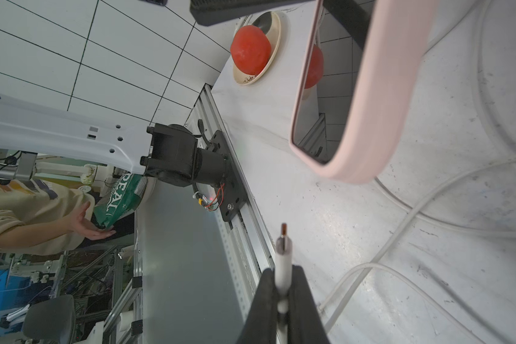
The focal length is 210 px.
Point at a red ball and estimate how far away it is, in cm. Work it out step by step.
Location: (251, 44)
Edge pixels: (232, 43), (269, 57)
Size in pixels = sqrt((269 - 232)^2 + (57 - 43)^2) = 40 px
Actual size: about 7.4 cm
Distance from the camera = focal length * actual size / size in pixels = 210 * 7.4 / 40 = 38.9 cm
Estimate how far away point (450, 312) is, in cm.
16.3
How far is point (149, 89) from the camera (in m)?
0.564
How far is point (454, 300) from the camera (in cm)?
16.3
